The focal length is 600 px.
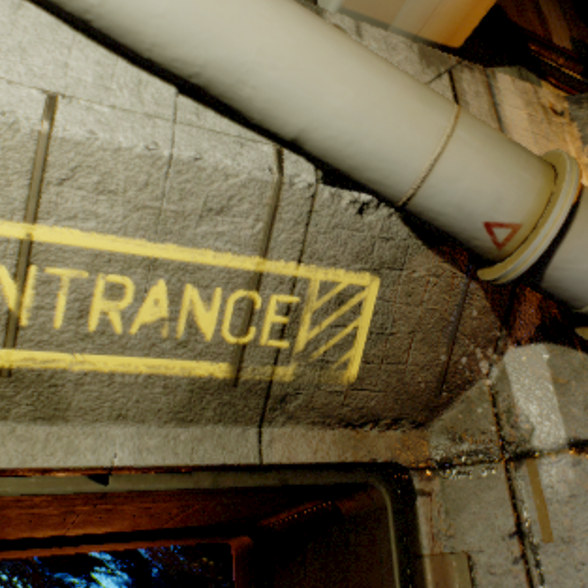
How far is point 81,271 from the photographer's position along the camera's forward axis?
171cm

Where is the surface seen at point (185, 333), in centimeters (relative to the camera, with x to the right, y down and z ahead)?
(-30, 11, 184)

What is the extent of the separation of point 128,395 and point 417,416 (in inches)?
39.4

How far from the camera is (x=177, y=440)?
191 centimetres

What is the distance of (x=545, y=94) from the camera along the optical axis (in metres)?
2.58

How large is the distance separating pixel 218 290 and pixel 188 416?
1.32 ft

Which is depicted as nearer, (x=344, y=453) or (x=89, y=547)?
(x=344, y=453)

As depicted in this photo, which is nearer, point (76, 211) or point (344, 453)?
point (76, 211)

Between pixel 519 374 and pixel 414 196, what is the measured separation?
3.12ft

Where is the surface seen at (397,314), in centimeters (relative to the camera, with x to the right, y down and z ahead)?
(36, 7, 205)

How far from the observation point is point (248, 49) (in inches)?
60.8

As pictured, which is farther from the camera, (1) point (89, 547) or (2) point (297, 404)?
(1) point (89, 547)

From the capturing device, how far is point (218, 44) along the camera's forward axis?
5.07 ft

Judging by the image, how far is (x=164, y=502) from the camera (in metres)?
2.18

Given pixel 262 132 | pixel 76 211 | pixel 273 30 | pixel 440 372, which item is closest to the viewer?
pixel 273 30

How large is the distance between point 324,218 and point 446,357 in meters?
0.72

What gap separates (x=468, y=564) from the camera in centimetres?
203

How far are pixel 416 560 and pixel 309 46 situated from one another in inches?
66.2

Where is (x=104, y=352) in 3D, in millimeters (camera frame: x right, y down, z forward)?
(-512, 152, 1793)

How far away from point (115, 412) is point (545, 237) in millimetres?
1321

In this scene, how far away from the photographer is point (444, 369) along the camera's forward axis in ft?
7.15

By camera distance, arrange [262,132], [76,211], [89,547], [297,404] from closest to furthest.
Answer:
1. [76,211]
2. [262,132]
3. [297,404]
4. [89,547]

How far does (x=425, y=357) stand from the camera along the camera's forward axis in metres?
2.14
